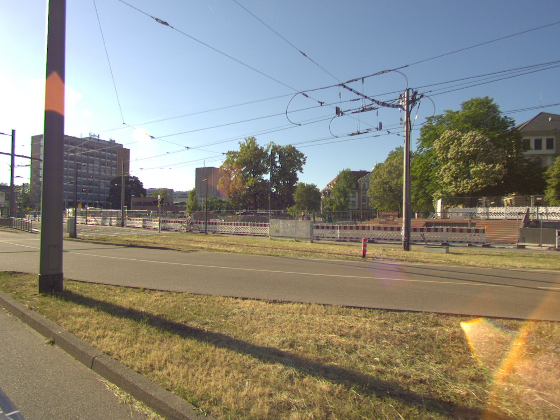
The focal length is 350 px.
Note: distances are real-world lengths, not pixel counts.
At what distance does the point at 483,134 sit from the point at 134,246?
1927 inches

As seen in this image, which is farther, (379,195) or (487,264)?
(379,195)

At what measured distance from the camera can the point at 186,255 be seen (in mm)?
12923

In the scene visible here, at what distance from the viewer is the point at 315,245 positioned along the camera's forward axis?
20.1m

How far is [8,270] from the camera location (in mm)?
7552

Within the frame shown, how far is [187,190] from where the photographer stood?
77.9 meters

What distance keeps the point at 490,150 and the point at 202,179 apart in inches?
1390

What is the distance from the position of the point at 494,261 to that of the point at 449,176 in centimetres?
3513

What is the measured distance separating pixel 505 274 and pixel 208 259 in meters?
9.15

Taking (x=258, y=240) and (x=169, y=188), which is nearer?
(x=258, y=240)

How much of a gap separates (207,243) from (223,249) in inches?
143

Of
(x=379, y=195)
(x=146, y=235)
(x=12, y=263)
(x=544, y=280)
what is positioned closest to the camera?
(x=12, y=263)

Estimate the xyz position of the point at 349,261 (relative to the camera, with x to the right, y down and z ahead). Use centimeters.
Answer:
(248, 180, 1266)

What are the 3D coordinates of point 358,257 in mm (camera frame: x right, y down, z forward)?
(3166, 1846, 14316)

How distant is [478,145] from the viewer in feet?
144

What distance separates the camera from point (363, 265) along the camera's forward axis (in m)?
12.0

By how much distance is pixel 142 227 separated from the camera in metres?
37.9

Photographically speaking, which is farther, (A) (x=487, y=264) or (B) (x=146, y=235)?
(B) (x=146, y=235)

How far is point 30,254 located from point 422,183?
55.9m

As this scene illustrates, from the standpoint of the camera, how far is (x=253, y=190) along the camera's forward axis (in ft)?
261

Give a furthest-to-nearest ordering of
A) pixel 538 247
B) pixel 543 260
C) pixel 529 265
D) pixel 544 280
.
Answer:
1. pixel 538 247
2. pixel 543 260
3. pixel 529 265
4. pixel 544 280

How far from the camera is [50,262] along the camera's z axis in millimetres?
9521

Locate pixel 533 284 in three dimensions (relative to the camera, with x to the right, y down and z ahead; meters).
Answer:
(6.33, 1.80, 9.10)
